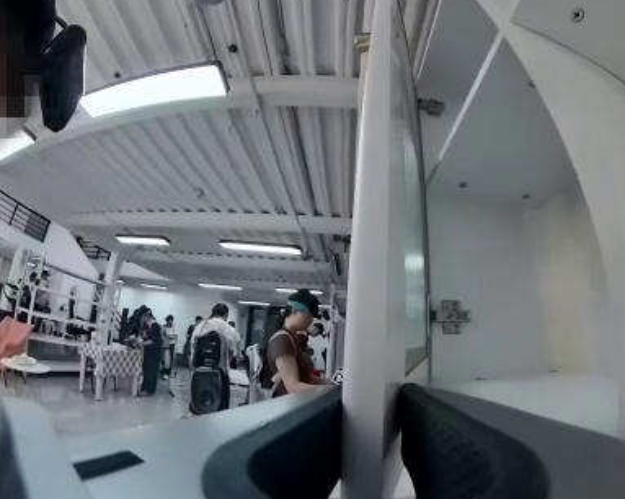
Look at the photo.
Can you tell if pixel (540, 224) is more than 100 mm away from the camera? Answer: yes
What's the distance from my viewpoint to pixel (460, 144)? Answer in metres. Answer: 0.278 m
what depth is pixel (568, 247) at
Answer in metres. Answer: 0.259 m
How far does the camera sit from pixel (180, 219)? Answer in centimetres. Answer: 367.1 cm
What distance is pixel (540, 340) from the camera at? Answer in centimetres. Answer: 26.3 cm
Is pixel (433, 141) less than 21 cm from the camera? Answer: no
